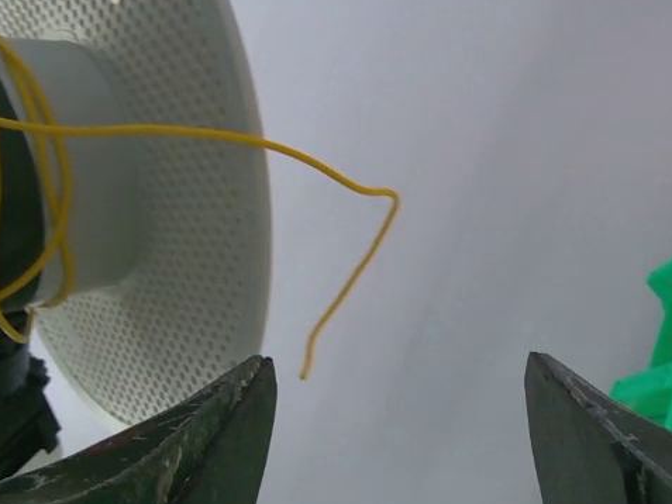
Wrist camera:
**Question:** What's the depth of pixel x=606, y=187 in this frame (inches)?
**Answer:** ~26.9 in

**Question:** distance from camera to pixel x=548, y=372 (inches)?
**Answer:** ~4.9 in

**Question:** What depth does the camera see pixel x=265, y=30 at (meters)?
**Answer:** ~0.765 m

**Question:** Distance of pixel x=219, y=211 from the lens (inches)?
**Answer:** ~6.4 in

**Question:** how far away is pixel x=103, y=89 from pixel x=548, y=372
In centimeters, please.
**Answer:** ~14.2 cm

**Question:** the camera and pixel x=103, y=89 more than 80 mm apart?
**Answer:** yes

